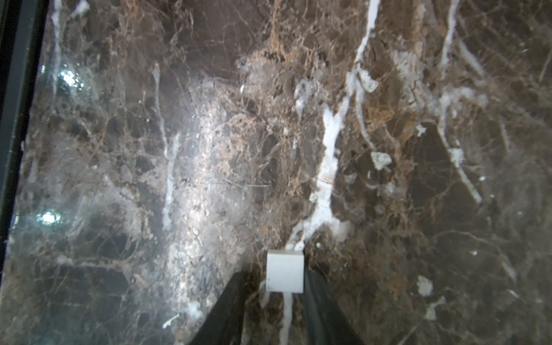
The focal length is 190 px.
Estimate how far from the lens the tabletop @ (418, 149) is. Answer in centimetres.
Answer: Maybe 10.1 centimetres.
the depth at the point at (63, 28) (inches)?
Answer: About 4.2 inches from the camera.
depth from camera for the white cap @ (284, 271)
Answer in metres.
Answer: Estimated at 0.093 metres.
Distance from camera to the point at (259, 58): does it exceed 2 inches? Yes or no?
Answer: yes
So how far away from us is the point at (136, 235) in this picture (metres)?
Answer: I'd say 0.101 metres.
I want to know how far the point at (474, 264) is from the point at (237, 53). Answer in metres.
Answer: Close to 0.160 metres.
